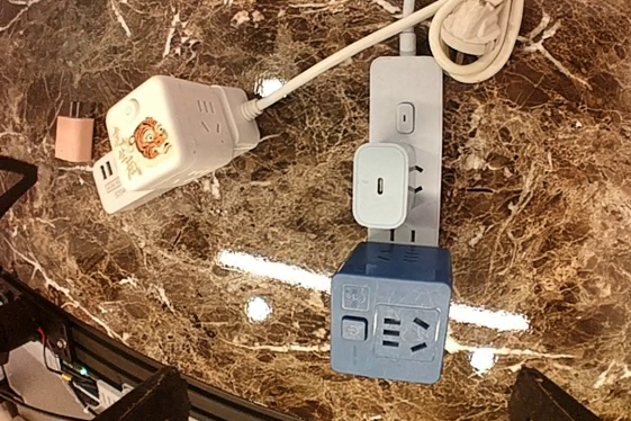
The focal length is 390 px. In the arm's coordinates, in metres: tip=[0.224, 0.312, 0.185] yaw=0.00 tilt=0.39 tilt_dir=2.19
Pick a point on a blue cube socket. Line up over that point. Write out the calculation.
Blue cube socket: at (390, 288)
Going straight down, the gripper lands at: (394, 286)
Gap right in the picture ≈ -0.002 m
Gap up in the picture ≈ -0.002 m
Picture right, in the arm's axes = (cos(yaw), sin(yaw)) = (cos(0.00), sin(0.00)) = (1.000, 0.000)
Picture up, in the arm's axes = (-sin(yaw), cos(yaw)) = (0.000, 1.000)
Move = gap right × picture right + gap up × picture up = -0.002 × (1.000, 0.000) + (-0.002) × (0.000, 1.000) = (-0.002, -0.002) m
Target = tip + move = (0.224, 0.312) + (-0.002, -0.002) = (0.222, 0.310) m
Distance to move = √((-0.002)² + (-0.002)²) = 0.003 m
Lined up already (within 0.02 m)? 0.003 < 0.02, so yes
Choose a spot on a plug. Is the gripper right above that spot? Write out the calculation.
Plug: at (384, 190)
Going straight down, the gripper lands at: (394, 286)
Gap right in the picture ≈ -0.008 m
Gap up in the picture ≈ 0.043 m
Picture right, in the arm's axes = (cos(yaw), sin(yaw)) = (cos(0.00), sin(0.00)) = (1.000, 0.000)
Picture up, in the arm's axes = (-sin(yaw), cos(yaw)) = (0.000, 1.000)
Move = gap right × picture right + gap up × picture up = -0.008 × (1.000, 0.000) + 0.043 × (0.000, 1.000) = (-0.008, 0.043) m
Target = tip + move = (0.224, 0.312) + (-0.008, 0.043) = (0.216, 0.355) m
Distance to move = √((-0.008)² + 0.043²) = 0.044 m
Lined up (within 0.02 m)? 0.044 ≥ 0.02, so no
